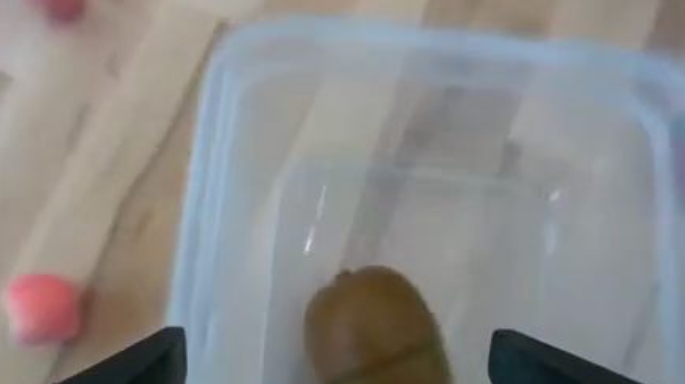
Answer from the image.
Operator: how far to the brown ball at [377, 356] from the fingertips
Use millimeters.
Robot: 66 mm
